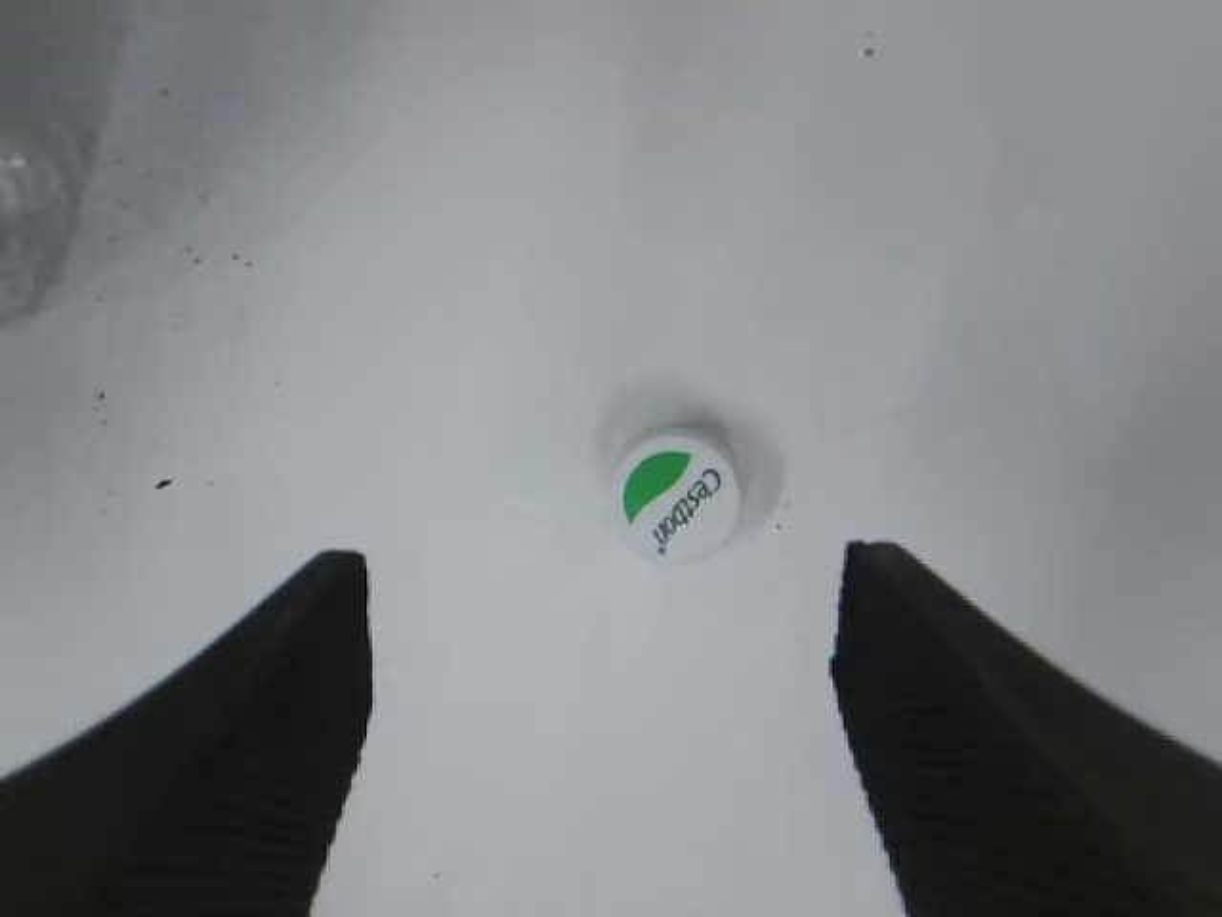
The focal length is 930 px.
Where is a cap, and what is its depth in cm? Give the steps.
Pixel: (674, 499)
Opposite edges: (663, 432), (694, 558)
Apparent span = sqrt((694 - 663)^2 + (558 - 432)^2) = 130 px
Real span: about 2.9 cm
Depth = focal length * real span / apparent span = 930 * 2.9 / 130 = 20.7 cm
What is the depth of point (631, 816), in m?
0.235
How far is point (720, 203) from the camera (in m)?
0.205
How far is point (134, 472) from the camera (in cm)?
23.6
